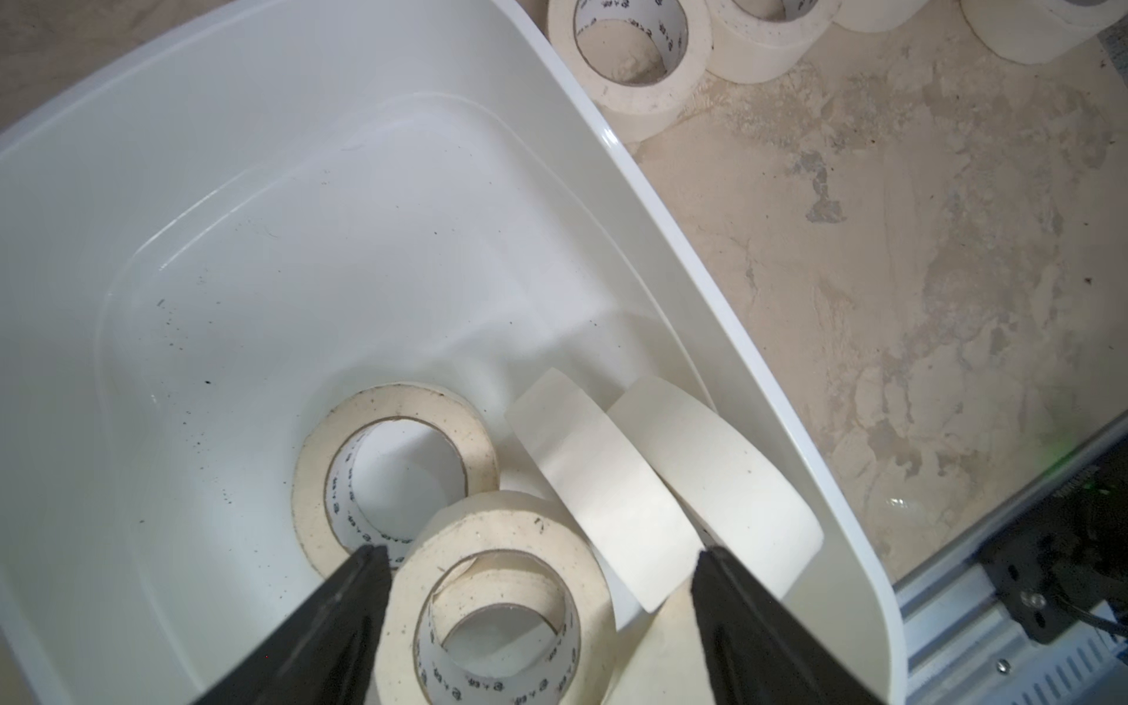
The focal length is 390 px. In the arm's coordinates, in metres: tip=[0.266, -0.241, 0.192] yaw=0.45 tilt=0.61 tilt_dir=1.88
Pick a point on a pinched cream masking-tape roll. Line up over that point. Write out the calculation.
Pinched cream masking-tape roll: pixel (499, 522)
Where the gripper would land: (522, 459)
Gap right in the picture ≈ -0.013 m
Gap up in the picture ≈ -0.016 m
Picture right, in the arm's axes = (cos(yaw), sin(yaw)) = (cos(0.45), sin(0.45)) = (0.900, 0.435)
Picture up, in the arm's axes = (-sin(yaw), cos(yaw)) = (-0.435, 0.900)
Move = gap right × picture right + gap up × picture up = -0.013 × (0.900, 0.435) + (-0.016) × (-0.435, 0.900) = (-0.005, -0.020) m
Goal = tip + move = (0.266, -0.241) + (-0.005, -0.020) = (0.261, -0.261) m
Distance to move = √((-0.005)² + (-0.020)²) = 0.021 m
Lined up before moving (within 0.02 m)? 0.021 ≥ 0.02, so no
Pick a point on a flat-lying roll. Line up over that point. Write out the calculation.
Flat-lying roll: pixel (758, 47)
Where the gripper would land: (522, 459)
Gap right in the picture ≈ 0.161 m
Gap up in the picture ≈ 0.264 m
Picture right, in the arm's axes = (cos(yaw), sin(yaw)) = (cos(0.45), sin(0.45)) = (0.900, 0.435)
Picture up, in the arm's axes = (-sin(yaw), cos(yaw)) = (-0.435, 0.900)
Move = gap right × picture right + gap up × picture up = 0.161 × (0.900, 0.435) + 0.264 × (-0.435, 0.900) = (0.030, 0.308) m
Goal = tip + move = (0.266, -0.241) + (0.030, 0.308) = (0.296, 0.067) m
Distance to move = √(0.030² + 0.308²) = 0.309 m
Lined up before moving (within 0.02 m)? 0.309 ≥ 0.02, so no
